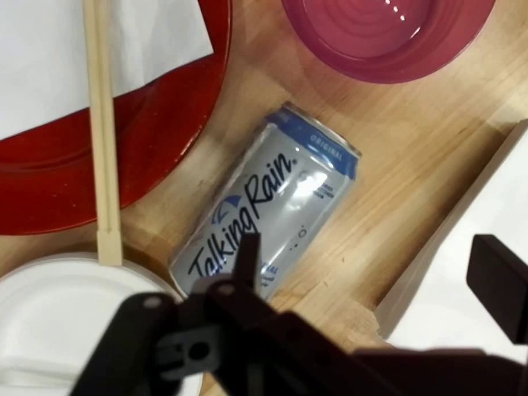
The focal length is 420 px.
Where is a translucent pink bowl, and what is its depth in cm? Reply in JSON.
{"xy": [385, 41], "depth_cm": 26.2}
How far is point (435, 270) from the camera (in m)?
0.263
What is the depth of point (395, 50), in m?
0.263
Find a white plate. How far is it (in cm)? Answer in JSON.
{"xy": [38, 319], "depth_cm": 27.3}
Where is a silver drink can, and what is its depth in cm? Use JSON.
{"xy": [288, 184], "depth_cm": 21.5}
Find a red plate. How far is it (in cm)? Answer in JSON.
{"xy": [10, 187], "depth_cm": 25.2}
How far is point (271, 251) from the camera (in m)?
0.223
